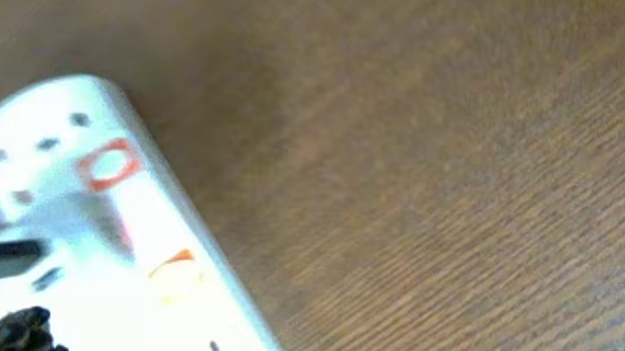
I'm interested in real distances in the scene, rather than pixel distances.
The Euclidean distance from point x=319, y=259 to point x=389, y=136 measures 0.059 metres.
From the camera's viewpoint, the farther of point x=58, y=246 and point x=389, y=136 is point x=389, y=136.
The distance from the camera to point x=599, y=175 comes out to 0.229 metres.
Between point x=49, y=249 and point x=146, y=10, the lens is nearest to point x=49, y=249.
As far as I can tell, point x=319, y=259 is 0.256 metres from the camera.
